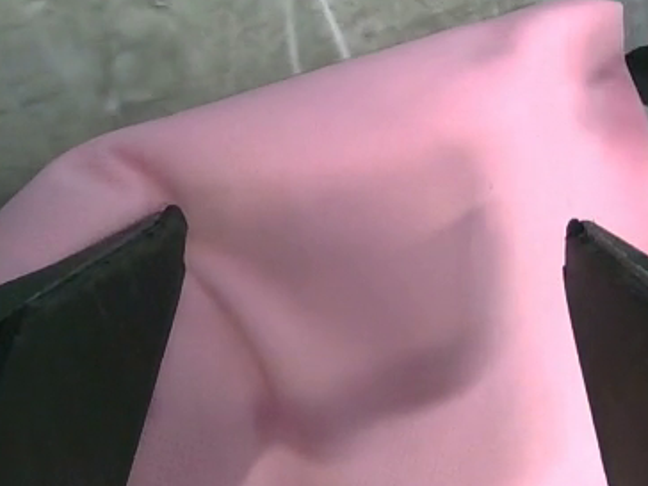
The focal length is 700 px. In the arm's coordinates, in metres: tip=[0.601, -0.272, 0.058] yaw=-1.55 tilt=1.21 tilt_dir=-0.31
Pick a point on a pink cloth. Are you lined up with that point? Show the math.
Pink cloth: at (371, 401)
Going straight down, the gripper lands at: (300, 238)
Error right in the picture ~ 0.026 m
Error up in the picture ~ -0.041 m
Picture right, in the arm's axes = (cos(yaw), sin(yaw)) = (cos(-1.55), sin(-1.55)) = (0.021, -1.000)
Picture up, in the arm's axes = (-sin(yaw), cos(yaw)) = (1.000, 0.021)
Move = error right * picture right + error up * picture up = 0.026 * (0.021, -1.000) + (-0.041) * (1.000, 0.021) = (-0.040, -0.027) m
Target = tip + move = (0.601, -0.272) + (-0.040, -0.027) = (0.561, -0.299) m
Length of the move = sqrt((-0.040)**2 + (-0.027)**2) = 0.048 m
Lined up (within 0.02 m)? 0.048 >= 0.02, so no
